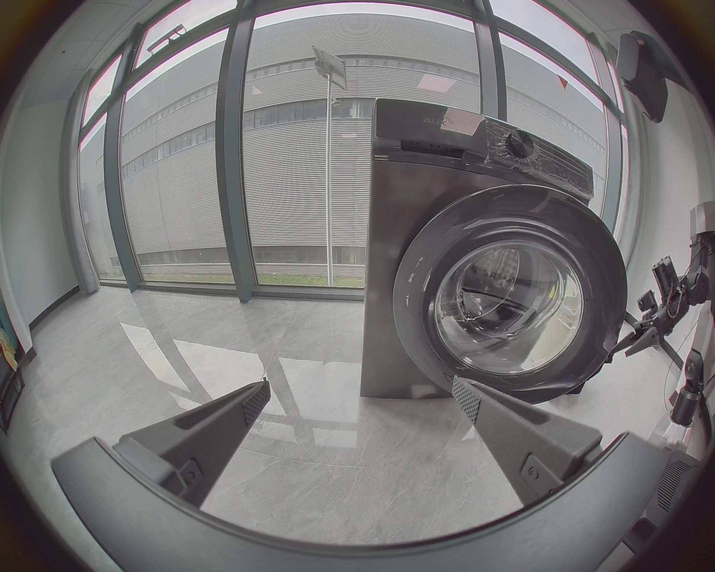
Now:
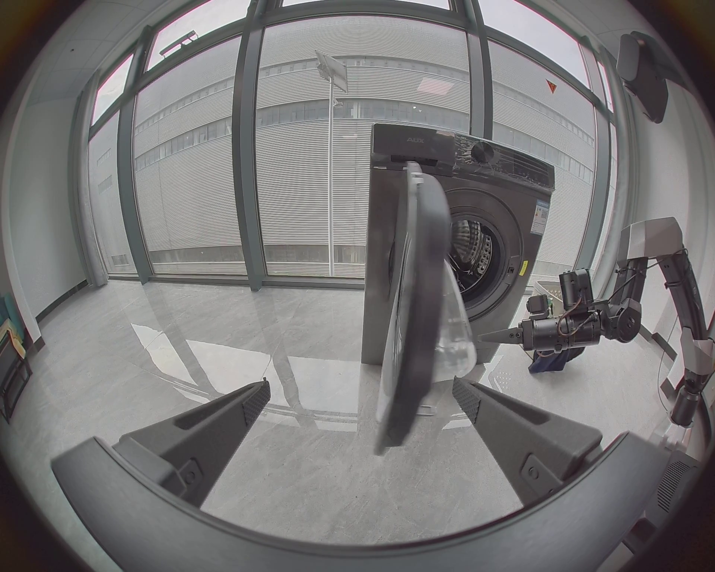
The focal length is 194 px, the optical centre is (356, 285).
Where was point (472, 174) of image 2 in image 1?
[508, 171]
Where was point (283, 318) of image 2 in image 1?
[274, 337]
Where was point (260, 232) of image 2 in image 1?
[249, 238]
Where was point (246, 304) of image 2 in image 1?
[234, 318]
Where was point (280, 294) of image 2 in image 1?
[272, 307]
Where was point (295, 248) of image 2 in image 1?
[287, 256]
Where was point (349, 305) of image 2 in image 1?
[347, 320]
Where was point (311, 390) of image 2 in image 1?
[302, 428]
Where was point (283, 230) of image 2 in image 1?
[274, 235]
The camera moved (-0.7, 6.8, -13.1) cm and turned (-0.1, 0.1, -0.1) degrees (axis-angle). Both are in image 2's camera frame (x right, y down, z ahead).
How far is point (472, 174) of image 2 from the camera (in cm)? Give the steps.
Match in image 1: (508, 171)
Lens distortion: too large to triangulate
Depth ~ 41.0 cm
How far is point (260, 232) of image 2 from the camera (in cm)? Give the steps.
Match in image 1: (249, 238)
Lens distortion: too large to triangulate
Depth ~ 124.6 cm
